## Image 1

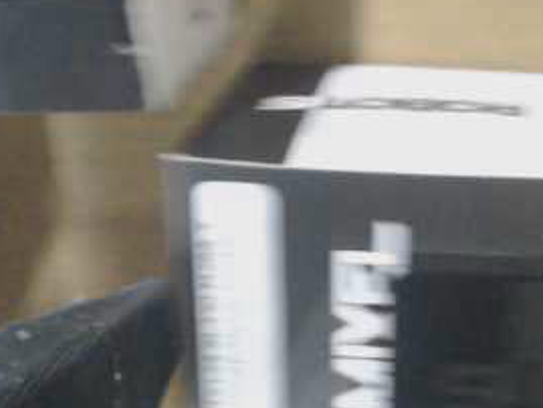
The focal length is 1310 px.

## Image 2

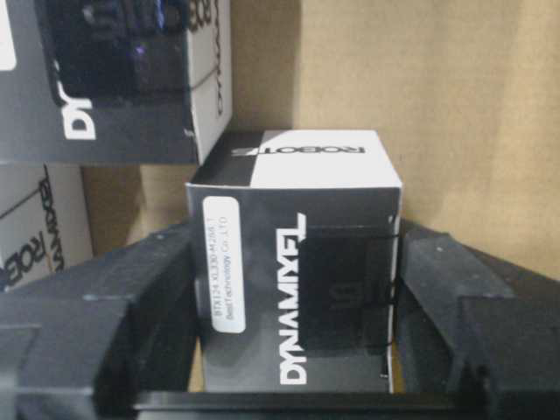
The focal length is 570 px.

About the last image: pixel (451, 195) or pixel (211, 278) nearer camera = Pixel (211, 278)
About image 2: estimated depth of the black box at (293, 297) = 5.5 in
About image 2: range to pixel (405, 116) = 6.7 in
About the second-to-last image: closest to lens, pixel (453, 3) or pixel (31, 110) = Pixel (31, 110)
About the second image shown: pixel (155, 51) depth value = 4.5 in
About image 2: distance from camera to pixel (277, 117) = 6.8 in
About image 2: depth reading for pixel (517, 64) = 6.4 in
